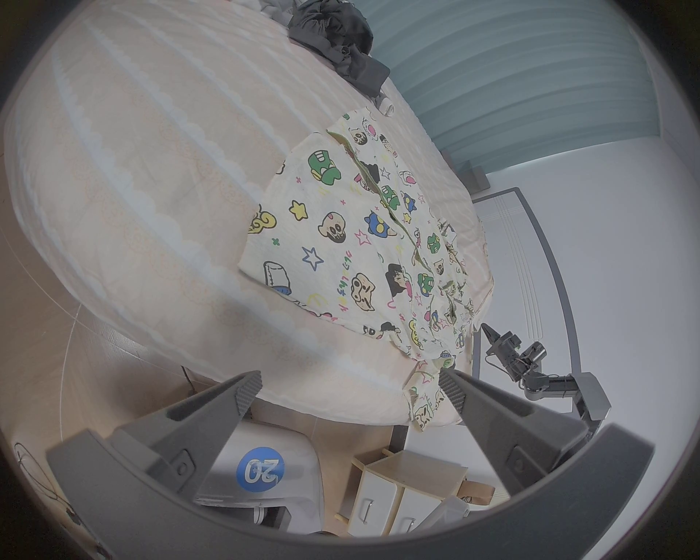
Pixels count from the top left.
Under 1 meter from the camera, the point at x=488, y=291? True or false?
True
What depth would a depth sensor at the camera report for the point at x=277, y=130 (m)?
Along the camera's viewing axis, the point at x=277, y=130 is 0.181 meters out.
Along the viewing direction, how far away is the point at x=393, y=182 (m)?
The photo places the point at x=393, y=182 at a depth of 0.344 meters.
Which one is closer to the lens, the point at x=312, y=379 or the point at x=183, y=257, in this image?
In this photo, of the point at x=312, y=379 and the point at x=183, y=257, the one closer to the camera is the point at x=183, y=257.
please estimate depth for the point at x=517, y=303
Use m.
By my estimate, the point at x=517, y=303 is 0.709 meters from the camera.
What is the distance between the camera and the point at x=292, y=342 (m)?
In this image, the depth of the point at x=292, y=342 is roughly 0.163 meters.
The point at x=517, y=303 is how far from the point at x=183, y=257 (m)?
Between the point at x=183, y=257 and the point at x=517, y=303, the distance is 1.101 meters.
